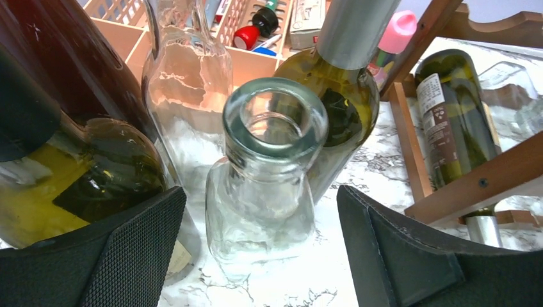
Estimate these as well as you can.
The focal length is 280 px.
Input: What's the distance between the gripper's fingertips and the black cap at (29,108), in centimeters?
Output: The fingertips are 10.0 cm from the black cap at (29,108).
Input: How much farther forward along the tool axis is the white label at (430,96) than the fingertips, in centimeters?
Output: The white label at (430,96) is 21.3 cm ahead.
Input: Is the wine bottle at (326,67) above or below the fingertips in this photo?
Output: The wine bottle at (326,67) appears above the fingertips in the photo.
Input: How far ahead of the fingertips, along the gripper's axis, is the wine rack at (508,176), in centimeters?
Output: Close to 4.3 cm.
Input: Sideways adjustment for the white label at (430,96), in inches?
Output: 8.5 in right or so.
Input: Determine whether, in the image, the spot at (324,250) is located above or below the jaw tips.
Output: In the image, the spot at (324,250) is below the jaw tips.
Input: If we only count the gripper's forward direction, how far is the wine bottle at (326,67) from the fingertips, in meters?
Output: That'd be 0.044 m.
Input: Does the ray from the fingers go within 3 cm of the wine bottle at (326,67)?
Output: no
